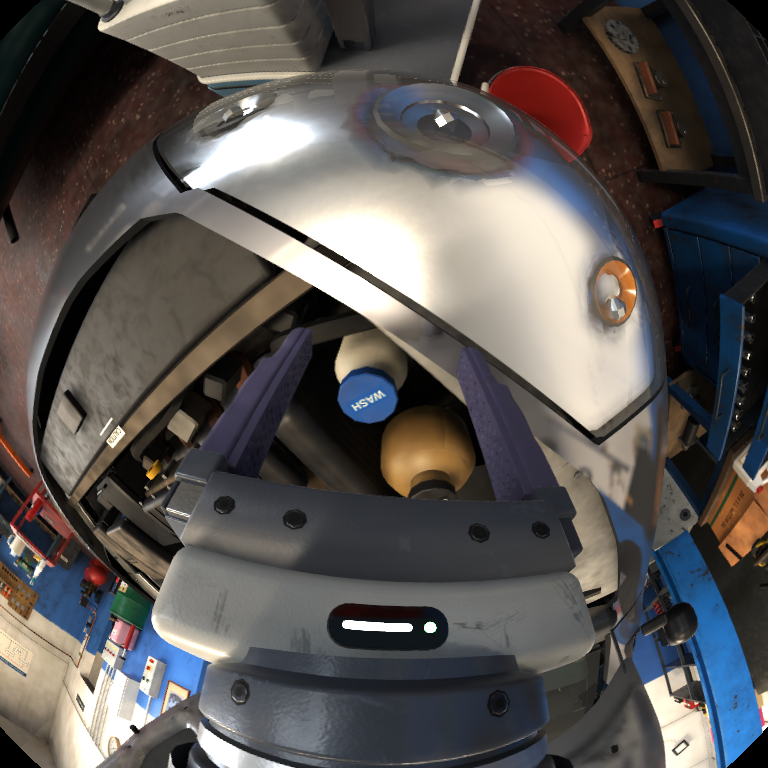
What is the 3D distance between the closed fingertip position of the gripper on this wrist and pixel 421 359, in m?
0.13

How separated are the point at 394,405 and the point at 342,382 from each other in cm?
6.0

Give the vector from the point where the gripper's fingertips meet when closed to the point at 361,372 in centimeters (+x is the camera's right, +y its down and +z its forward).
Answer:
(-2.4, 0.6, 14.4)

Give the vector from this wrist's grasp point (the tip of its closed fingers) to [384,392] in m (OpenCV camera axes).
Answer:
(-0.001, 0.027, 0.150)

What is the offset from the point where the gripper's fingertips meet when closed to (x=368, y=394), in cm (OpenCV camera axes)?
(-1.7, 2.9, 15.2)

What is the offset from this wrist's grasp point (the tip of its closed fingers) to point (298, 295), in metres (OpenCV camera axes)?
(-0.080, -0.064, 0.105)

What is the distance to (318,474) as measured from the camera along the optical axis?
39.3 cm

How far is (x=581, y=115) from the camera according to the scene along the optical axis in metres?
0.46

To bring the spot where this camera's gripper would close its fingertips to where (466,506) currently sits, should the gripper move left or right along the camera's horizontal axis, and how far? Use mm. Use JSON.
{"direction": "right", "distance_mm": 17}

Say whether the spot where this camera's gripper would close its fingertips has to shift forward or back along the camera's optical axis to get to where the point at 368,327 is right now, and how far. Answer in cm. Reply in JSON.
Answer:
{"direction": "forward", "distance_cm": 17.2}

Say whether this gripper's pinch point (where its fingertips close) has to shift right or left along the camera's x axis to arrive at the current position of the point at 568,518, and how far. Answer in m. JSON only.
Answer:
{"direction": "right", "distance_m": 0.051}

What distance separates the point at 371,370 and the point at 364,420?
5.9 cm

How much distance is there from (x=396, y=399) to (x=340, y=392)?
59 mm

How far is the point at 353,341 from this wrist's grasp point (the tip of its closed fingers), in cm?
19.8

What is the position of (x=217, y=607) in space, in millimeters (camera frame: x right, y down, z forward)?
(-27, 36, 36)

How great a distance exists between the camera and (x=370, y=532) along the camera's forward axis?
0.06m

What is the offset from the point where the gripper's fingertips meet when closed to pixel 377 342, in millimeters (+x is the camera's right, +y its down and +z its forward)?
(-9, -30, 186)

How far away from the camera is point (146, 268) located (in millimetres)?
257

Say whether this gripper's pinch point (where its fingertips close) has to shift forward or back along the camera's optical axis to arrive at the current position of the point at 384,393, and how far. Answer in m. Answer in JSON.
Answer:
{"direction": "forward", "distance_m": 0.151}

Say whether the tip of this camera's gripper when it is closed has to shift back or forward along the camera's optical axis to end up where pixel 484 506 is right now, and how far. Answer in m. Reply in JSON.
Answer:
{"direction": "back", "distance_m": 0.105}
